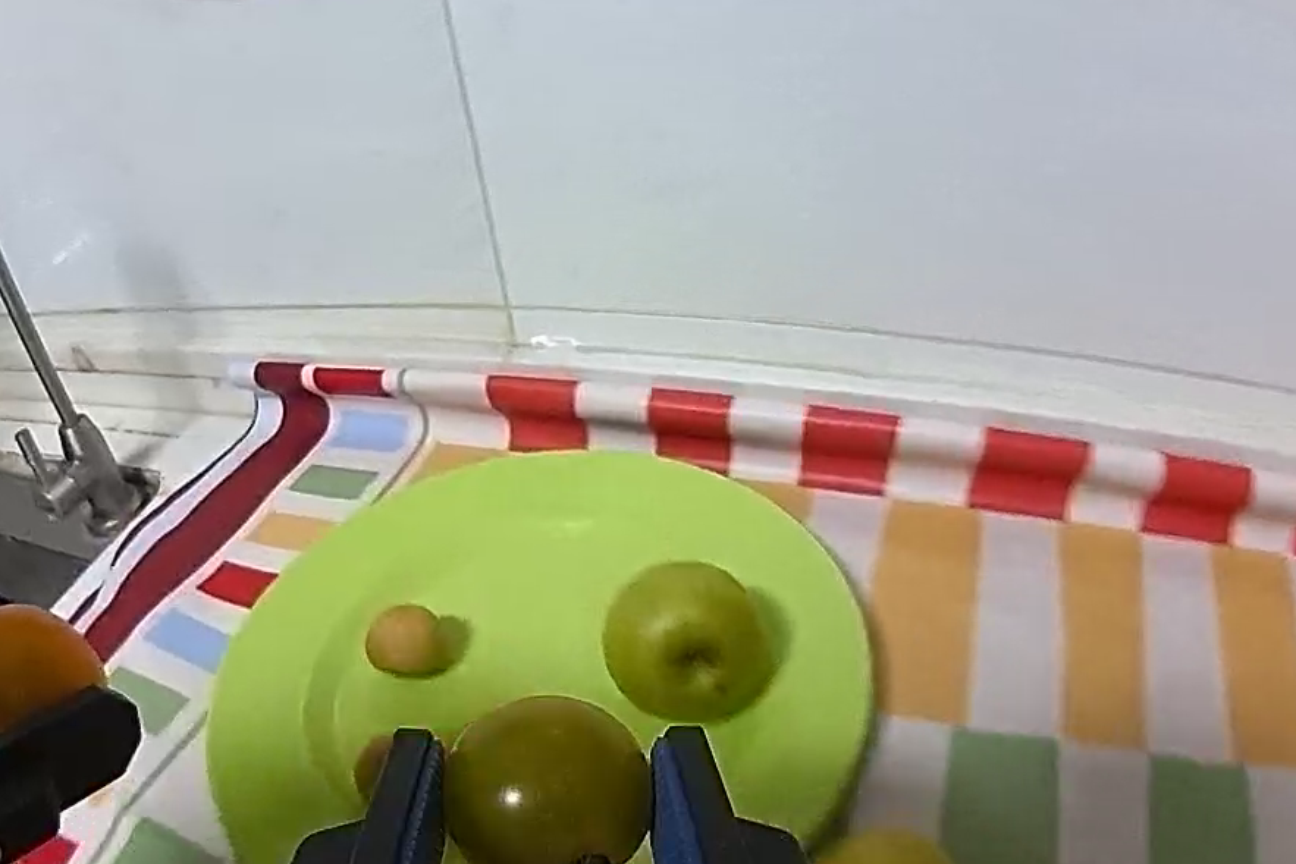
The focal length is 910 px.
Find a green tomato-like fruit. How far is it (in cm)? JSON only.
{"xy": [684, 638], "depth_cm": 25.7}
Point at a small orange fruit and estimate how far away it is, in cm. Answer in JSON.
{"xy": [16, 657], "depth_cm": 13.8}
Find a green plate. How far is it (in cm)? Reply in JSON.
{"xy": [514, 544], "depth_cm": 35.4}
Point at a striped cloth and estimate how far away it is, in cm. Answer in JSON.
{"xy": [1232, 671], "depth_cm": 25.0}
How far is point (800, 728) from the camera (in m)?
0.257
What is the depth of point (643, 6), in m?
0.286
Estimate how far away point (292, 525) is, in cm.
40.0
